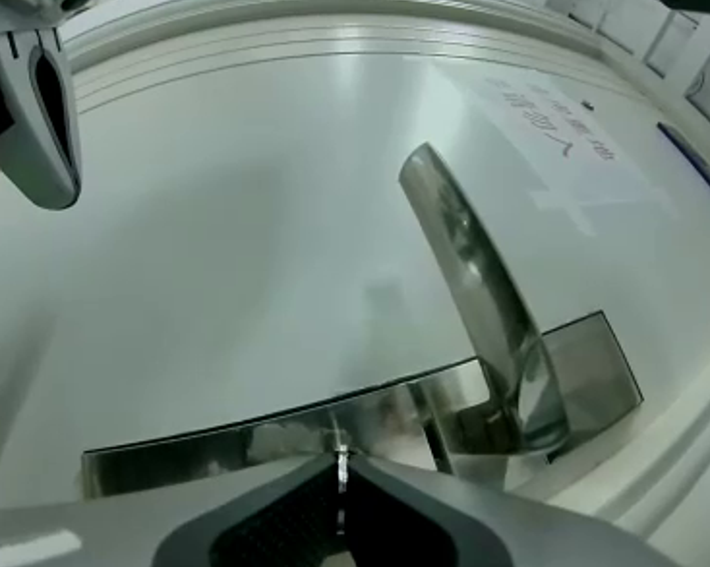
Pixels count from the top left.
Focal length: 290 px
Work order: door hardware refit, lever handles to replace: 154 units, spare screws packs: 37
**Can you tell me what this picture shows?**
It's a close, wide-angle view of a pale door with a shiny metal lever handle on a long metal plate, a sheet of paper with writing taped up nearby, and parts of a gripper at the edges.

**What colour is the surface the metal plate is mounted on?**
It's a pale, greyish white.

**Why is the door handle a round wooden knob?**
It isn't; the handle is a shiny metal lever.

**Which is further off, the spot at pixel (461, 248) or the spot at pixel (401, 374)?**
spot at pixel (401, 374)

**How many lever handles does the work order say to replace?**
The work order says to replace 154 units.

**If I'm looking through this camera, how far away is the handle at (473, 279)? Measure in inches. Number only.**
4

**which is nearer, the lock plate at (225, 449) or the spot at pixel (285, 192)**
lock plate at (225, 449)

